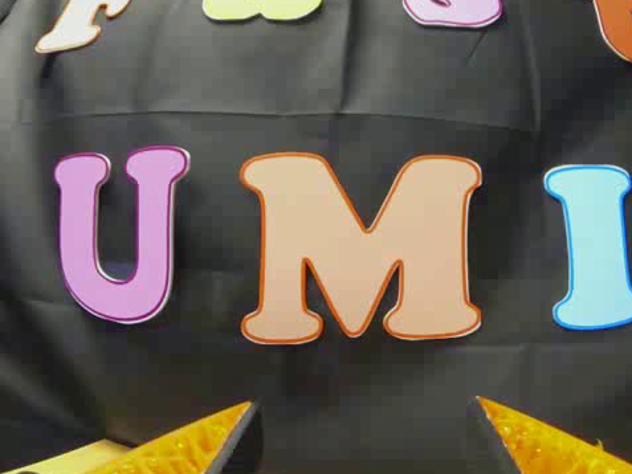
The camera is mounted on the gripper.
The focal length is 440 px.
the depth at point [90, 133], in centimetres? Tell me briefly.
Roughly 72 cm from the viewpoint.
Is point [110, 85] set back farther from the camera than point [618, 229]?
Yes.
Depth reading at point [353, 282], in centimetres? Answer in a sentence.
It's roughly 64 cm from the lens.
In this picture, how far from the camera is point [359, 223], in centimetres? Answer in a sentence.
I'd say 65 cm.
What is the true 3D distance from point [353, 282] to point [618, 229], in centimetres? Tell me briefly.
About 46 cm, straight-line.
